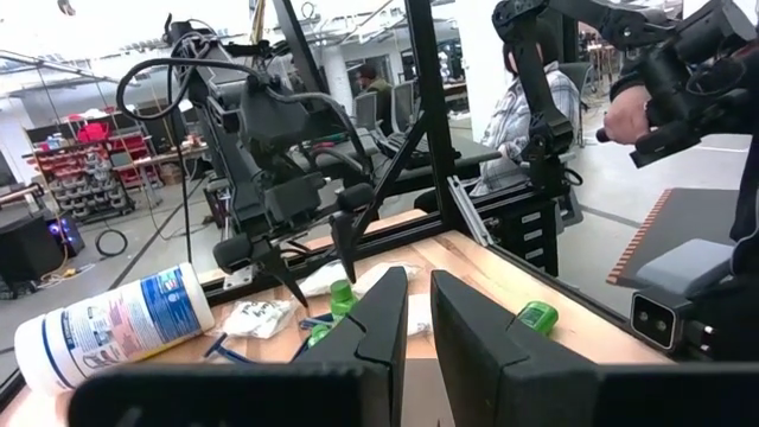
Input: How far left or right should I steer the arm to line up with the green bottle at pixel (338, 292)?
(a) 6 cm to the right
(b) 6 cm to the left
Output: (b)
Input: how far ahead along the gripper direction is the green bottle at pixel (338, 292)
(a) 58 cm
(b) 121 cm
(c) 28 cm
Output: (c)
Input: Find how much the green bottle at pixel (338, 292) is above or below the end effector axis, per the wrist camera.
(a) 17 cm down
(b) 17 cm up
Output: (a)
